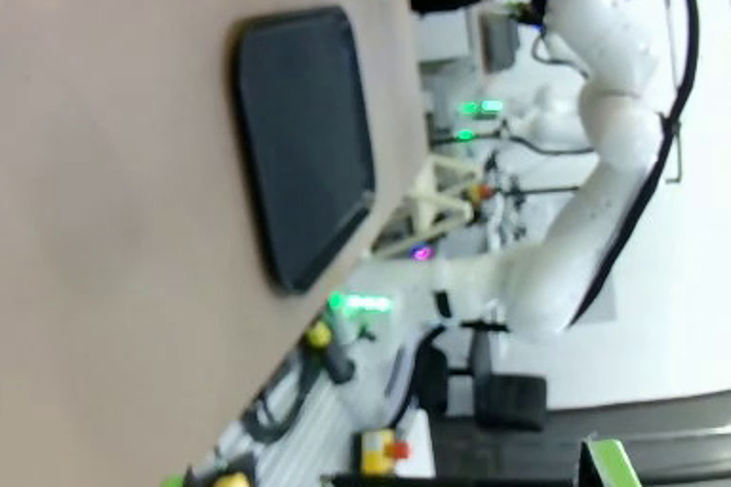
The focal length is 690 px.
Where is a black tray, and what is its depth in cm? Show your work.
Location: (307, 145)
Edges: (286, 13), (326, 265)
Apparent size = sqrt((326 - 286)^2 + (265 - 13)^2) = 255 px
Physical size ≈ 26.4 cm
Depth = focal length * physical size / apparent size = 690 * 26.4 / 255 = 71.4 cm
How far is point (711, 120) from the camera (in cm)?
349.9
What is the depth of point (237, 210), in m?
0.585
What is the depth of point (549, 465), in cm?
375.9
